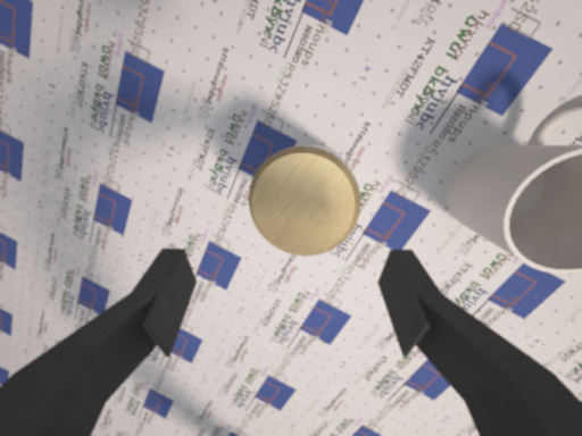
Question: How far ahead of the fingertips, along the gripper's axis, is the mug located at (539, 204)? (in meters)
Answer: 0.112

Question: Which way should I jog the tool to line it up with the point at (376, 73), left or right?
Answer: right

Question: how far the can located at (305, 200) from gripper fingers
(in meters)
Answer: 0.059

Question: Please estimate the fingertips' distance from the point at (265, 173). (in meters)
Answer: 0.070

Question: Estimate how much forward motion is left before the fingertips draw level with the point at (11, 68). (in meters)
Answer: 0.256

